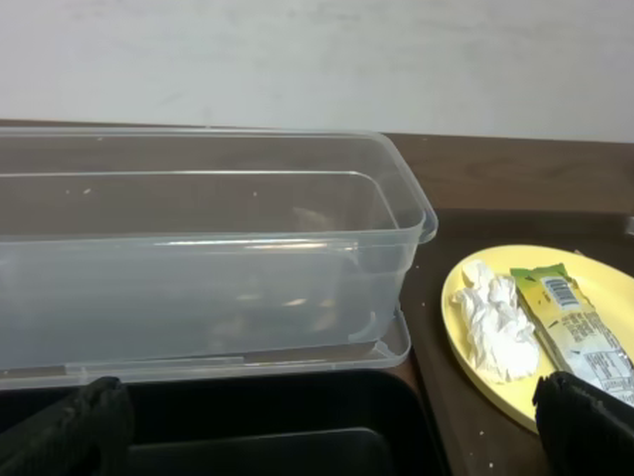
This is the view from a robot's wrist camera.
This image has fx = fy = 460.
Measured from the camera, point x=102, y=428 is 0.09 m away.
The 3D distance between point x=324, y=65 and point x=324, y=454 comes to 0.45 m.
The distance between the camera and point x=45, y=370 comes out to 0.27 m.
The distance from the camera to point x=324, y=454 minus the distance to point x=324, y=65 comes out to -0.31 m.
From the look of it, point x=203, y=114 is 0.58 m from the camera.
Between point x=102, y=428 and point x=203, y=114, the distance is 0.54 m.
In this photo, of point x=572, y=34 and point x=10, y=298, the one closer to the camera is point x=10, y=298.
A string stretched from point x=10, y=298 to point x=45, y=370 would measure 0.06 m.
